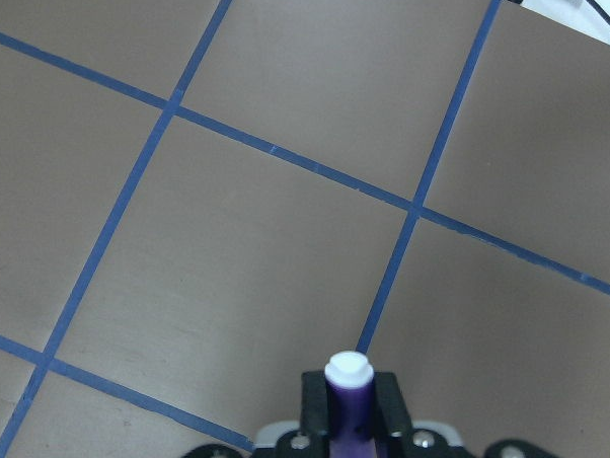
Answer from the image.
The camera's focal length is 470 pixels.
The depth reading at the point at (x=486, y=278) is forty-two centimetres.
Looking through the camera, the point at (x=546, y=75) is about forty-six centimetres away.
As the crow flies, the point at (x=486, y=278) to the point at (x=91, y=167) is thirty-six centimetres.
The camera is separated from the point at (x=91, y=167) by forty-two centimetres.
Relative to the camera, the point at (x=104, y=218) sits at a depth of forty-one centimetres.
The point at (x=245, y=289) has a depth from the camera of forty-one centimetres.
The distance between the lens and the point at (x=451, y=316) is forty-one centimetres.
